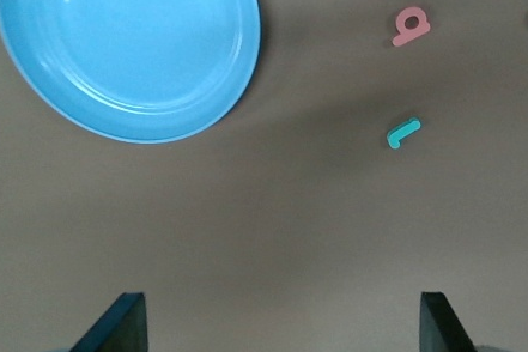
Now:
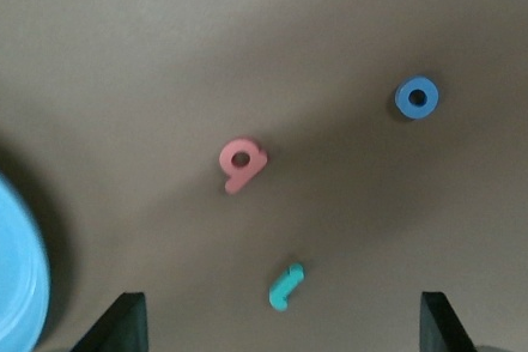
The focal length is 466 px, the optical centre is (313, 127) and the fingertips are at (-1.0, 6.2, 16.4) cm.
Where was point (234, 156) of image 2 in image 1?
[408, 18]
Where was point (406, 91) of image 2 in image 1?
out of view
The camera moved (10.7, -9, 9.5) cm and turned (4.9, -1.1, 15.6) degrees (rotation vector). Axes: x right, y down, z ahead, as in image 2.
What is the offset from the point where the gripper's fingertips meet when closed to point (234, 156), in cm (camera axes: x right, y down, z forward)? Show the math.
Same point in image 1: (408, 18)
Lens distortion: small
With the camera's turn undone = (408, 18) rotated by (-4.9, 1.1, -15.6) degrees = (388, 36)
Parallax in x = 388 - 234 = 154 px
Pixels from centre = 388 - 313 = 75 px
Depth = (focal length * move right - pixels from centre * move ahead) / parallax = (466 * 10.7 - 75 * 9.5) / 154 = (4986.2 - 712.5) / 154 = 4273.7 / 154 = 27.8 cm
Right of the camera = (x - centre x) * depth / focal length = (234 - 313) * 27.8 / 466 = -4.7 cm
Down from the camera = (y - centre y) * depth / focal length = (156 - 127) * 27.8 / 466 = 1.7 cm
From the fingertips = (right, down, depth) - fingertips = (-4.7, 1.7, 27.8) - (-1.0, 6.2, 16.4) = (-3.7, -4.5, 11.4) cm
Would the fingertips close on that exact spot? no
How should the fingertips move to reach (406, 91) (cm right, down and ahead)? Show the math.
Same point in image 1: out of view, so can't triangulate
Depth by eye ~ 27.5 cm
Right of the camera = (x - centre x) * depth / focal length = (406 - 313) * 27.5 / 466 = 5.5 cm
Down from the camera = (y - centre y) * depth / focal length = (91 - 127) * 27.5 / 466 = -2.1 cm
From the fingertips = (right, down, depth) - fingertips = (5.5, -2.1, 27.5) - (-1.0, 6.2, 16.4) = (6.5, -8.3, 11.1) cm
Would the fingertips close on that exact spot? no
